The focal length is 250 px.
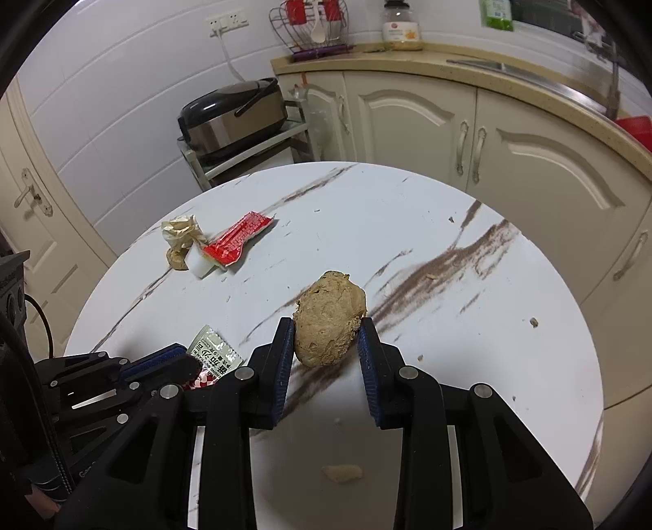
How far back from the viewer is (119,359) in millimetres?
136

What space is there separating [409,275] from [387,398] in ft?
0.394

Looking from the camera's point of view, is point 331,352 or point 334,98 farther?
point 334,98

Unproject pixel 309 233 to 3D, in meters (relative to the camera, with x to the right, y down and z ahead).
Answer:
(-0.012, -0.026, 0.226)

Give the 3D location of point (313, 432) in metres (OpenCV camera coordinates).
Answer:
(-0.006, 0.098, 0.120)

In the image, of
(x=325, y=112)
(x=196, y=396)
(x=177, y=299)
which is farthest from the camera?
(x=325, y=112)

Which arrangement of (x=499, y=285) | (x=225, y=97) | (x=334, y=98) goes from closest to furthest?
(x=499, y=285)
(x=225, y=97)
(x=334, y=98)

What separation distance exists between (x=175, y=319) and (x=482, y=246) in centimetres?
27.3

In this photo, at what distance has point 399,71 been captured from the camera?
469mm

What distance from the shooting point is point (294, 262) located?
0.207 metres

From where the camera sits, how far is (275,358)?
0.088 m

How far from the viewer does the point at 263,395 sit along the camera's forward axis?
71mm

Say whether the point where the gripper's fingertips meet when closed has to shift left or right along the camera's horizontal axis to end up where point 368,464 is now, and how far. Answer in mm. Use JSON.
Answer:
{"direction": "right", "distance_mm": 24}

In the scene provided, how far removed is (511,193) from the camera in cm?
44.0

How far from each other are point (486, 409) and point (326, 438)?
96mm

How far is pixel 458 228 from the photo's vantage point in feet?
0.645

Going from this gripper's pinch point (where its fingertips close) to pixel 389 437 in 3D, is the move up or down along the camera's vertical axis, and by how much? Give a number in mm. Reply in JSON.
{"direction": "down", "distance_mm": 60}

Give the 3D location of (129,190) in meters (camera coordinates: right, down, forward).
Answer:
(-0.801, -0.297, 0.779)

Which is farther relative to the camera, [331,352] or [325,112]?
[325,112]

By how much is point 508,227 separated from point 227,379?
243mm

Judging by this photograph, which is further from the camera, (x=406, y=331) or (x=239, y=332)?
(x=239, y=332)

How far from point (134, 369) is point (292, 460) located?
0.119 metres

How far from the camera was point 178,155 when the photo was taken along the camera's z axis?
0.842m

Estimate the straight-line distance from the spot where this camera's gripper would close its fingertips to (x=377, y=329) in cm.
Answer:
4.4

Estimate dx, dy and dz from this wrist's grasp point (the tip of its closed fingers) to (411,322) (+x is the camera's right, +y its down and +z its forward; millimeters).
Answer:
(56, 3, 25)

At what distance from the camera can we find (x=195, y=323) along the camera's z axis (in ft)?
0.607

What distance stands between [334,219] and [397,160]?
581 millimetres
